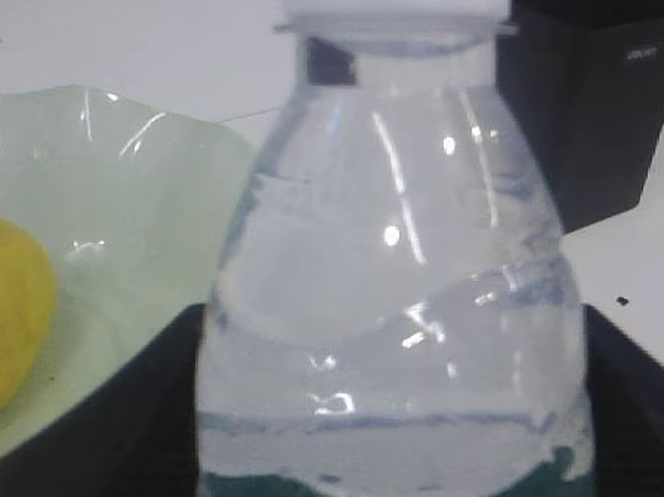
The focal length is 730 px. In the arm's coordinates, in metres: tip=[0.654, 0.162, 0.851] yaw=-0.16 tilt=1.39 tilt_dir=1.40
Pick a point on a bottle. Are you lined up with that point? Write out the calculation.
Bottle: at (394, 398)
Where the gripper would land, going straight down: (389, 359)
Gap right in the image ≈ -0.002 m
Gap up in the image ≈ -0.023 m
Image right, in the arm's axes = (cos(yaw), sin(yaw)) = (cos(-0.16), sin(-0.16)) = (0.987, -0.159)
Image up, in the arm's axes = (-sin(yaw), cos(yaw)) = (0.159, 0.987)
Move = gap right × image right + gap up × image up = -0.002 × (0.987, -0.159) + (-0.023) × (0.159, 0.987) = (-0.006, -0.022) m
Target = tip + move = (0.654, 0.162) + (-0.006, -0.022) = (0.648, 0.140) m
Distance to move = √((-0.006)² + (-0.022)²) = 0.023 m
Lined up (within 0.02 m)? 0.023 ≥ 0.02, so no
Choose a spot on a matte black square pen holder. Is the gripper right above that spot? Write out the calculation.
Matte black square pen holder: at (590, 62)
Where the gripper would land, going straight down: (389, 359)
Gap right in the image ≈ 0.081 m
Gap up in the image ≈ 0.179 m
Image right, in the arm's axes = (cos(yaw), sin(yaw)) = (cos(-0.16), sin(-0.16)) = (0.987, -0.159)
Image up, in the arm's axes = (-sin(yaw), cos(yaw)) = (0.159, 0.987)
Move = gap right × image right + gap up × image up = 0.081 × (0.987, -0.159) + 0.179 × (0.159, 0.987) = (0.108, 0.164) m
Target = tip + move = (0.654, 0.162) + (0.108, 0.164) = (0.762, 0.326) m
Distance to move = √(0.108² + 0.164²) = 0.196 m
Lined up (within 0.02 m)? 0.196 ≥ 0.02, so no
